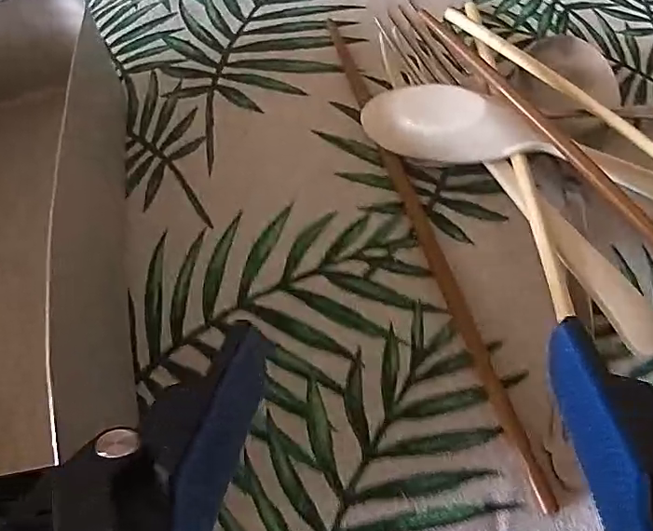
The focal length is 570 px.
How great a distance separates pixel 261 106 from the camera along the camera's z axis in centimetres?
21.8

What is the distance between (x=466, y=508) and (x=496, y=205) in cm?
10.1

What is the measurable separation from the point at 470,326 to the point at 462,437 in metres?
0.034

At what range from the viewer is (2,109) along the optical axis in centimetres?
22.8

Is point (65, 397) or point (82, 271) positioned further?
point (82, 271)

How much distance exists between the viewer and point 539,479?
0.147 m

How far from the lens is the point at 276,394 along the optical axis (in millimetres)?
168

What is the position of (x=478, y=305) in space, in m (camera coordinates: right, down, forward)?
(0.047, 0.013, 0.174)

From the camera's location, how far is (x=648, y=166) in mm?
188

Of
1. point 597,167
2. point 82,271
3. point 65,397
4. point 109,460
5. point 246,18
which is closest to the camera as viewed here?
point 109,460

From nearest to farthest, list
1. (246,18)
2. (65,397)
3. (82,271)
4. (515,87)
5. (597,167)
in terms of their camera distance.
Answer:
(65,397)
(82,271)
(597,167)
(515,87)
(246,18)

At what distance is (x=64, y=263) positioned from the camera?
138 millimetres

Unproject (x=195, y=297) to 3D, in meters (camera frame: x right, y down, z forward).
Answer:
(-0.043, 0.011, 0.184)

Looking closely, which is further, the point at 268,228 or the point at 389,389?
the point at 268,228

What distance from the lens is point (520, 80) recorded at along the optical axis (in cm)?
20.4

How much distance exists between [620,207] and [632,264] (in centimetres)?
2.0

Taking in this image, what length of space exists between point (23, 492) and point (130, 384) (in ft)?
0.293

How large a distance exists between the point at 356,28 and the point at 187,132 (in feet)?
0.285

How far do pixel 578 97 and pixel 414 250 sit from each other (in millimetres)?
85

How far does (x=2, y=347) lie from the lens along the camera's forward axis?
18.0cm

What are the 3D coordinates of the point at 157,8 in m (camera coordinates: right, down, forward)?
(-0.086, -0.121, 0.250)

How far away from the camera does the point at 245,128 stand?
0.214 meters
